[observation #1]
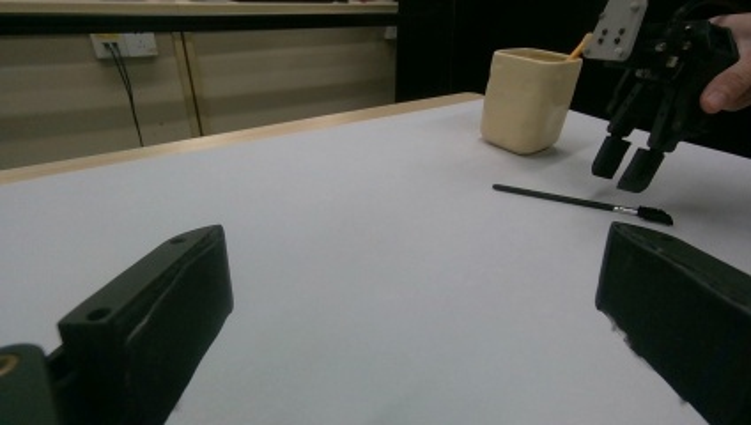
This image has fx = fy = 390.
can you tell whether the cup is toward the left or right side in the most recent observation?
Right.
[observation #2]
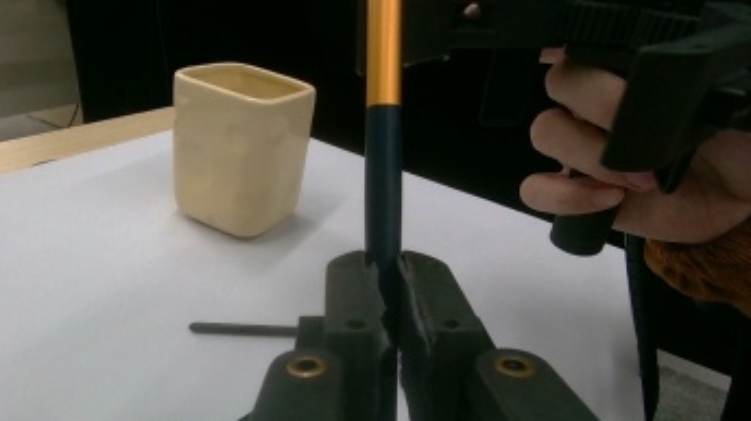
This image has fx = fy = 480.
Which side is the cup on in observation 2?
Left.
